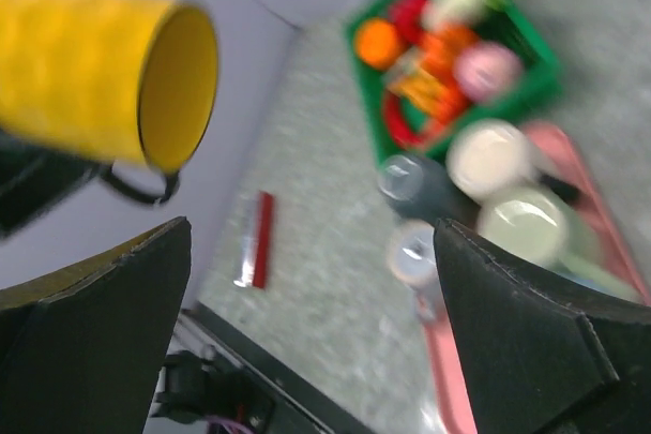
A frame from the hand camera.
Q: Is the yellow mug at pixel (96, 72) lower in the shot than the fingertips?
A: no
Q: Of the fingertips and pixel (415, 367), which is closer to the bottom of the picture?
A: pixel (415, 367)
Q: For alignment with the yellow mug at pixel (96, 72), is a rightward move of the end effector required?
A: no
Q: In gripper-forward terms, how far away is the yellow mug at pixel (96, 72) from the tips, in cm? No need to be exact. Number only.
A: 5
